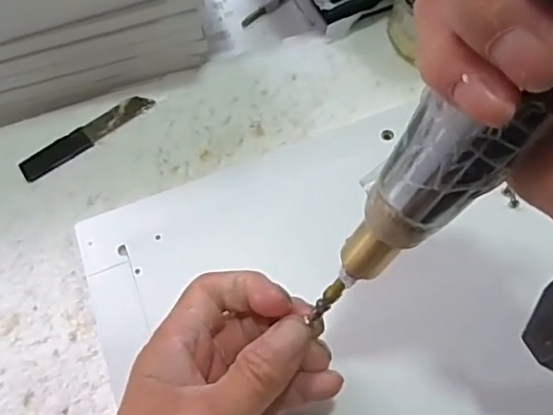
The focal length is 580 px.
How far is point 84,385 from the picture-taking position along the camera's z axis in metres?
0.33

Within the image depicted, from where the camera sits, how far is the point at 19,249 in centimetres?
38.2

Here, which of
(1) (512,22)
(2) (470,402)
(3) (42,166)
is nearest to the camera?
(1) (512,22)

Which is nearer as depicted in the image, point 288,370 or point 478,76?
point 478,76

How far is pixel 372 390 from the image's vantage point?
12.06 inches

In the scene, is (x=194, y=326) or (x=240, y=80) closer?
(x=194, y=326)

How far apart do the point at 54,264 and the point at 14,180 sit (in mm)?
75

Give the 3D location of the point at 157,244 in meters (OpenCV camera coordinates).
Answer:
(-0.074, 0.023, 0.360)

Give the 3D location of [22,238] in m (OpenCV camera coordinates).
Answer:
(-0.169, 0.021, 0.385)

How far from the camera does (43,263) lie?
375 millimetres

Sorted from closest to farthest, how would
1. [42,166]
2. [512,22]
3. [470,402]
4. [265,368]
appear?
[512,22] → [265,368] → [470,402] → [42,166]

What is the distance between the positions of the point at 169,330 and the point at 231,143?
0.18 metres

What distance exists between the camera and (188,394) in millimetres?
241

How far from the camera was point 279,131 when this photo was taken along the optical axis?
0.41 meters

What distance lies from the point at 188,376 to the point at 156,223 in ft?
0.46

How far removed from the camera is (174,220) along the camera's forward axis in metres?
0.37

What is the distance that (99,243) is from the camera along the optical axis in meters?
0.36

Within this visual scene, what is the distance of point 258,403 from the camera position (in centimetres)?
24.1

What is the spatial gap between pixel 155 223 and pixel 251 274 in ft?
0.38

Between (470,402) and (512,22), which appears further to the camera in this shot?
(470,402)

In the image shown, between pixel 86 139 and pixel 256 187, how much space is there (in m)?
0.13

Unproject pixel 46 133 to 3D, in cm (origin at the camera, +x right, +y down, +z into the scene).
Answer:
(-16.8, -5.4, 42.2)

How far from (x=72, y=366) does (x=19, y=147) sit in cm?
17.0
